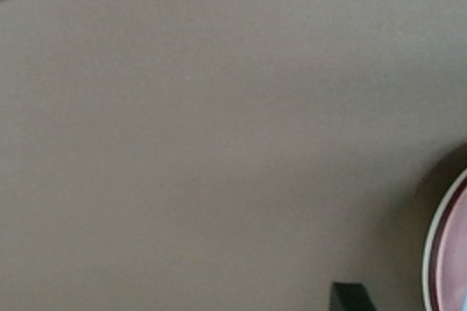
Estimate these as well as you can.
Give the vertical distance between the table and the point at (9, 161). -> 0 mm
